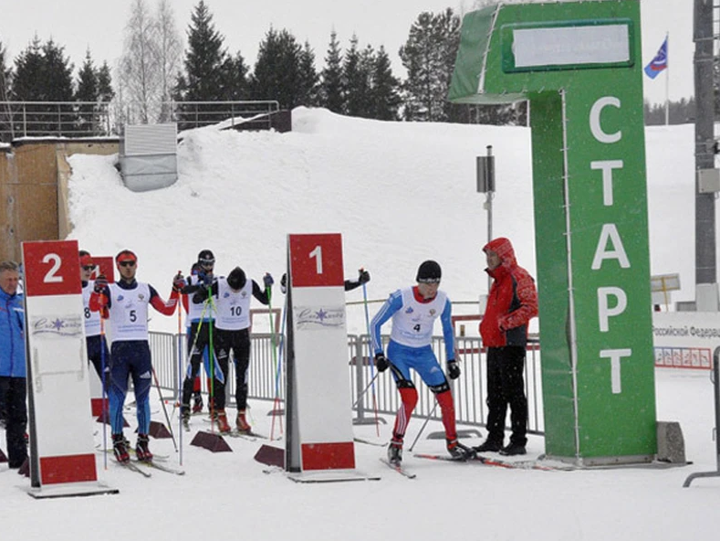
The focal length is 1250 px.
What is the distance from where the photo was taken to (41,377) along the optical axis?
10.2m

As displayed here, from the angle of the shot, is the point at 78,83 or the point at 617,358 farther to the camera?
the point at 78,83

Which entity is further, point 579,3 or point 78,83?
point 78,83

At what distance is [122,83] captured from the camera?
71.8 meters

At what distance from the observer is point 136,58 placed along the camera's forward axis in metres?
70.0

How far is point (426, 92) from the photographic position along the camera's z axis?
7400cm

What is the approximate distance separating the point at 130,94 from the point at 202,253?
192 ft

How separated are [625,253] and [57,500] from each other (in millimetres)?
5217

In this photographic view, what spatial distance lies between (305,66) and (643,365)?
5571cm

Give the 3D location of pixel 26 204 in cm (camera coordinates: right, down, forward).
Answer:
(-1029, -204, 3871)

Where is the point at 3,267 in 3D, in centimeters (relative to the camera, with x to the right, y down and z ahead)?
(-331, -3, 1163)

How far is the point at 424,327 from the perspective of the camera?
11.3 meters

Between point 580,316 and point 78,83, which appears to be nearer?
point 580,316

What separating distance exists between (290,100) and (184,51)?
9001 mm

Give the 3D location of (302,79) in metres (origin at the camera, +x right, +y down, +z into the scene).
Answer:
(-2.97, -9.88, 64.53)

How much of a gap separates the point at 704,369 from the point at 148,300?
10472 mm

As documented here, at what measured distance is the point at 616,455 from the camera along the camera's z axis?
10.8 m

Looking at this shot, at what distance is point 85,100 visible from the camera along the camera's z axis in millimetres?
64759

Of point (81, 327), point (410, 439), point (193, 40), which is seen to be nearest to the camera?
point (81, 327)

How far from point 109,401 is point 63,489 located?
1.85m

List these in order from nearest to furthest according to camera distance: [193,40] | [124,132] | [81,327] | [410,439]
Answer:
[81,327] → [410,439] → [124,132] → [193,40]

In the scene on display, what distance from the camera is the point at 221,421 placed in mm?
13987

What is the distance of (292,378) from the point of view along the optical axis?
10.9 metres
